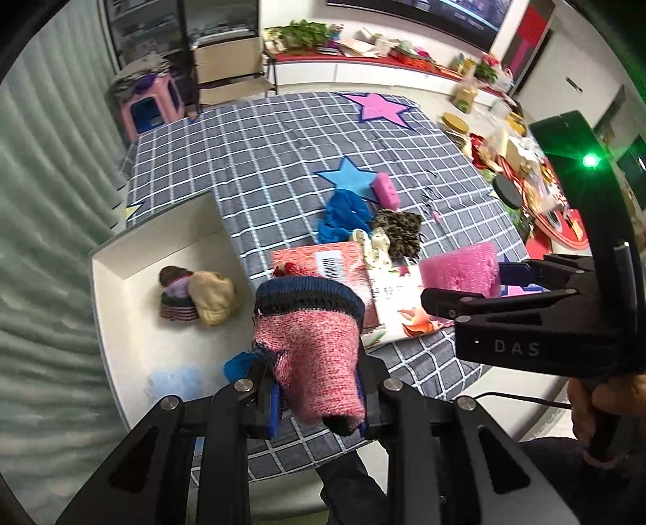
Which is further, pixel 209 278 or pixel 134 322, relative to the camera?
pixel 134 322

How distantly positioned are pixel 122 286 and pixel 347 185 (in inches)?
16.87

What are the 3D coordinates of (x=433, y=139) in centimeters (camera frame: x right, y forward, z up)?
(30.3, 52.5, 35.4)

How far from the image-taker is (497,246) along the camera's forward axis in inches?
16.73

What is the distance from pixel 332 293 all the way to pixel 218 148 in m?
0.491

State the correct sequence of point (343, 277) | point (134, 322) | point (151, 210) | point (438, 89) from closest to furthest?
point (343, 277)
point (134, 322)
point (151, 210)
point (438, 89)

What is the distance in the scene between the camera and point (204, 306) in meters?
0.274

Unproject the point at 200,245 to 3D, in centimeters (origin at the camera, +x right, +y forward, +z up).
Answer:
(-18.2, 35.5, 4.6)

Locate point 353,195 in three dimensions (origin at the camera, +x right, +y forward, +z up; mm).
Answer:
(58, 372, 126)

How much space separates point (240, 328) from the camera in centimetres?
31.6

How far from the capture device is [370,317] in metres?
0.192

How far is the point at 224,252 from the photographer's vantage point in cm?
35.6

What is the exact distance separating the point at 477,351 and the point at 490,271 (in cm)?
10.4

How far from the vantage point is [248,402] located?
2.81 inches

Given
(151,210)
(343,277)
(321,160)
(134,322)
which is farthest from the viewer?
(321,160)

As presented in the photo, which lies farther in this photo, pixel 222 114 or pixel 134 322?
pixel 222 114

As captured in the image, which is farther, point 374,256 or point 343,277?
point 374,256

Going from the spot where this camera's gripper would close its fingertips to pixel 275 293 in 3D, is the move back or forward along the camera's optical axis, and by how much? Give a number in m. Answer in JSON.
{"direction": "back", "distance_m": 0.044}

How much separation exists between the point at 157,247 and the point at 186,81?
1555 mm

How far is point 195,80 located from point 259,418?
1616mm

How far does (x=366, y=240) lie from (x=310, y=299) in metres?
0.246

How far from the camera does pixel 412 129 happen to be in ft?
1.759

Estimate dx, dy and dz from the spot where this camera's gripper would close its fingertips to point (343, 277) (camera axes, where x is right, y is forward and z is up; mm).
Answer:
(22, 70, 33)

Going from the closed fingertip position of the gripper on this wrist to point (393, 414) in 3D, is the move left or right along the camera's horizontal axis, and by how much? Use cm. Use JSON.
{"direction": "right", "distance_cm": 2.4}

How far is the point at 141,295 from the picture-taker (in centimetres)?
31.3

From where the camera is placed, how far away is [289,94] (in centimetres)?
51.7

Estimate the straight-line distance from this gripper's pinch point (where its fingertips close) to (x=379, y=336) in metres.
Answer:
0.162
